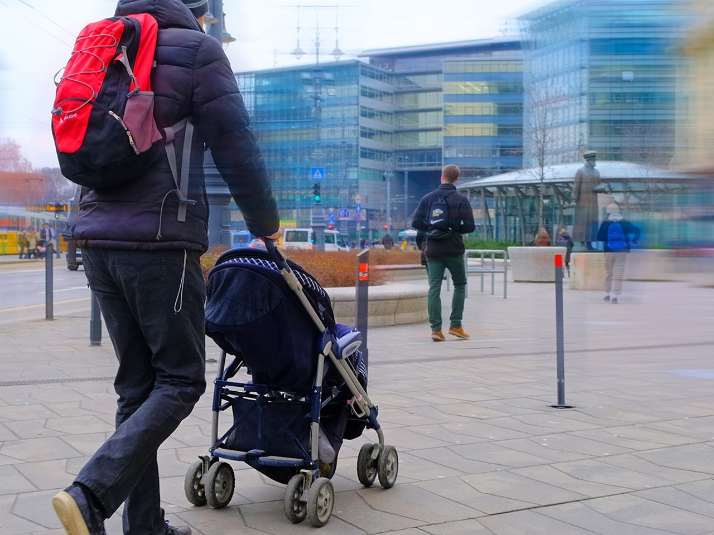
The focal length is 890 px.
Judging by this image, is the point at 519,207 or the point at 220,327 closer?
the point at 519,207

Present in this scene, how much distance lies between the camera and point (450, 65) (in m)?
1.62

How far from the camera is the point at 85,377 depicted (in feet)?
22.3

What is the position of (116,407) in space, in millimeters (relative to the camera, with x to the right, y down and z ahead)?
(-1557, 909, 5654)

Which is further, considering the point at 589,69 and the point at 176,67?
the point at 176,67

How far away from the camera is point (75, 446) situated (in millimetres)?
4529

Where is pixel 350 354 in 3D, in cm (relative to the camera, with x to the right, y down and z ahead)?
(-3, 37, 377)

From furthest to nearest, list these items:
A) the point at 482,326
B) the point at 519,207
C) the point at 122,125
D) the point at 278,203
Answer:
the point at 482,326, the point at 278,203, the point at 122,125, the point at 519,207

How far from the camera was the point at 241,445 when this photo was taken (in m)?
3.62

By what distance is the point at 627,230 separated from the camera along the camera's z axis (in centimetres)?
135

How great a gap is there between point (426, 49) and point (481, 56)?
0.13 meters

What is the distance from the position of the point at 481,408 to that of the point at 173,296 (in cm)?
351

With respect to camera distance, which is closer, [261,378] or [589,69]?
[589,69]

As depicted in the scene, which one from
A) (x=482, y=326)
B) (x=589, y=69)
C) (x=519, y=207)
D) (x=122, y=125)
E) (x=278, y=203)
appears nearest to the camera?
(x=589, y=69)

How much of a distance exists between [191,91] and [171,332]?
770mm

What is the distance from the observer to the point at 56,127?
8.57 feet

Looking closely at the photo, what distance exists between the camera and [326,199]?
6.01 metres

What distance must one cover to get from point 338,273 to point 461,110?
1054 centimetres

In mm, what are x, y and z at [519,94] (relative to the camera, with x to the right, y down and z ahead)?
(259, -278, 1442)

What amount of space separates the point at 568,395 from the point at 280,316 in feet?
11.7

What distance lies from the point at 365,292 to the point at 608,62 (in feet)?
15.5

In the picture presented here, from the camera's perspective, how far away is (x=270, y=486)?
4.07 meters

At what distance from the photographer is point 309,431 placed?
11.8 feet
